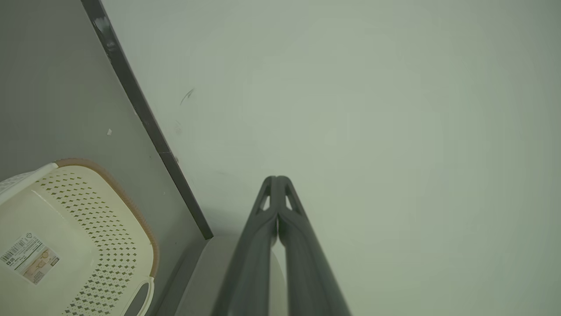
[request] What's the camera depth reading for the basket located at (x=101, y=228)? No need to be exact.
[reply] about 0.41 m
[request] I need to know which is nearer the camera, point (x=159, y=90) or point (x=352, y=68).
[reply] point (x=352, y=68)
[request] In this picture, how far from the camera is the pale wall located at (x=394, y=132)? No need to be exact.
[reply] about 0.55 m
